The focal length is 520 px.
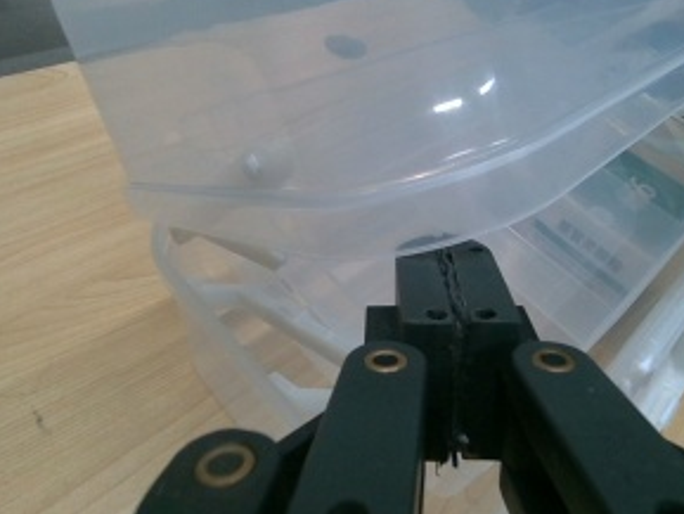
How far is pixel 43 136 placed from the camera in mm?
396

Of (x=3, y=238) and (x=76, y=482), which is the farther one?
(x=3, y=238)

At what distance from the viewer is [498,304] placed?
8.4 cm

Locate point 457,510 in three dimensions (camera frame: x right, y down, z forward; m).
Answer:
(0.059, 0.129, 0.258)

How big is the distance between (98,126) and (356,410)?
16.17 inches

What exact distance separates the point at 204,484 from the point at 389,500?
2.0 cm

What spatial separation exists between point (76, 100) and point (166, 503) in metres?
0.445

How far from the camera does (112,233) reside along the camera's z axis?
346mm

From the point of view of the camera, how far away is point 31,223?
1.128 ft

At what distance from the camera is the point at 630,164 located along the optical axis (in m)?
0.329

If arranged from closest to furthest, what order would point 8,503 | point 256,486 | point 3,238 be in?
point 256,486, point 8,503, point 3,238

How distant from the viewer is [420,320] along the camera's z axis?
0.268 ft

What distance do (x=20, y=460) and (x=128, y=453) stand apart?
4.7 centimetres

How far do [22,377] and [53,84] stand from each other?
0.264 meters

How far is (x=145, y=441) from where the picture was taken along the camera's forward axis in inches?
10.48

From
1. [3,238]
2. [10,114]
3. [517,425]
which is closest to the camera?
[517,425]

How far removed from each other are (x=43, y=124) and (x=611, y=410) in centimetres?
44.4

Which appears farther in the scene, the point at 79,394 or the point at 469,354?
the point at 79,394

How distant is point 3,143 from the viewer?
1.267 feet

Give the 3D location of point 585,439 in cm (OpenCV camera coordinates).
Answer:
(2.7, 2.0, 5.5)

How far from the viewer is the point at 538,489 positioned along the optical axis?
68 mm

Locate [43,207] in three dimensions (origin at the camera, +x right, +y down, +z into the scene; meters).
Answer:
(-0.195, -0.033, 0.353)
